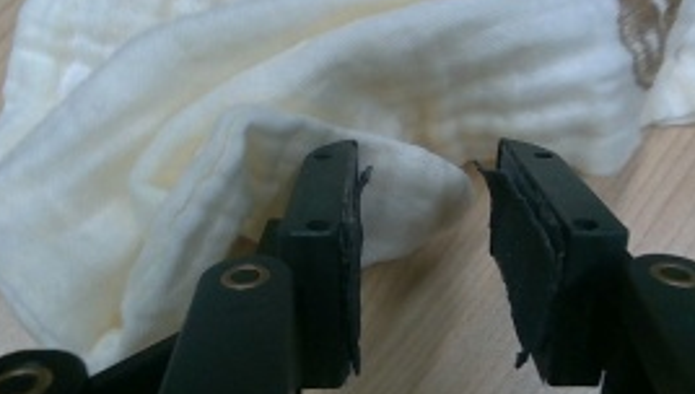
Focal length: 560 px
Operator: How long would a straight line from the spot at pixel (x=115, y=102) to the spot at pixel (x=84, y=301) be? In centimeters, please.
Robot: roughly 3.6 cm
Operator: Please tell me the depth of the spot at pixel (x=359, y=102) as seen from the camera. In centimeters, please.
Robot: roughly 10.5 cm
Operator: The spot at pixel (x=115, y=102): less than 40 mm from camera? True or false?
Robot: false
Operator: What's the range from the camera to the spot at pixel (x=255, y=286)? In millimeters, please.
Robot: roughly 72 mm
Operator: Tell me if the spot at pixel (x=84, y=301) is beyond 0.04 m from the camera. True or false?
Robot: true
